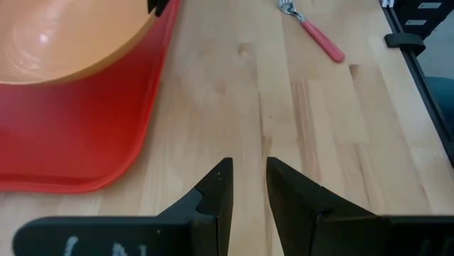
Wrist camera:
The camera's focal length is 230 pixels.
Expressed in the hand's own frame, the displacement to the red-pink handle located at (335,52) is 155mm to the right, 47mm up and 281mm forward.
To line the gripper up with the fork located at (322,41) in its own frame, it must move 64mm up.
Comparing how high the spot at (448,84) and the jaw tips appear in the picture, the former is higher.
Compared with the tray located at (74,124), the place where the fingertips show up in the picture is lower.
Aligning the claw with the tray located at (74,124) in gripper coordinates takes 218mm to the left and 41mm down.
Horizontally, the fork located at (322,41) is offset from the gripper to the right.
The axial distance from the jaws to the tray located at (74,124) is 194mm.
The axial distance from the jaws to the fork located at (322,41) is 298mm.
